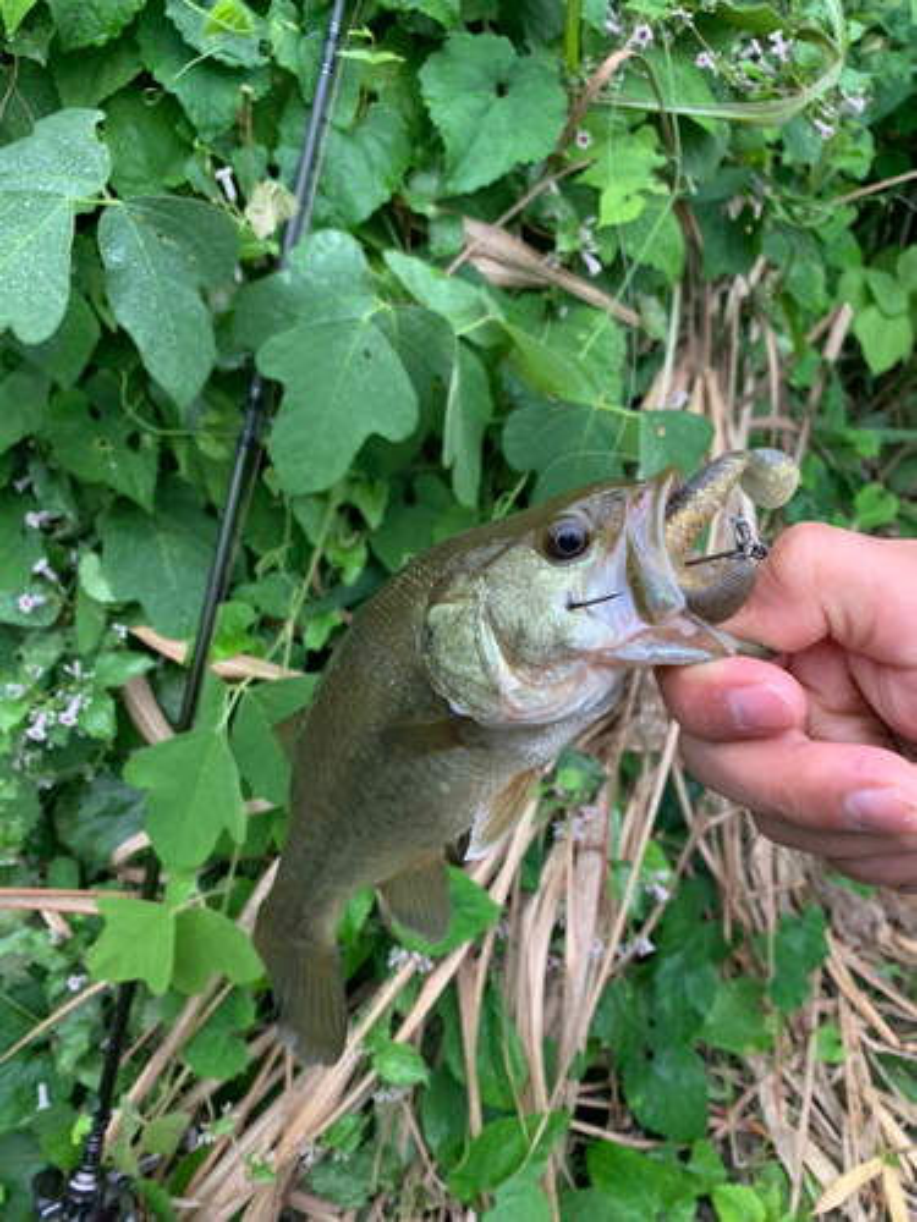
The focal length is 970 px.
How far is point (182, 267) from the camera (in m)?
0.371
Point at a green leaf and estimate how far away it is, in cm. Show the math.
Pixel: (167, 284)
Opposite edges: (160, 196), (182, 406)
Size in the image = sqrt((182 - 160)^2 + (406 - 196)^2) = 211 px
Physical size: about 8.0 cm
Depth = focal length * physical size / size in the image = 970 * 8.0 / 211 = 36.8 cm
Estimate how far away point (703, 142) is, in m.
0.467
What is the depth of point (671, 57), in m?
0.452
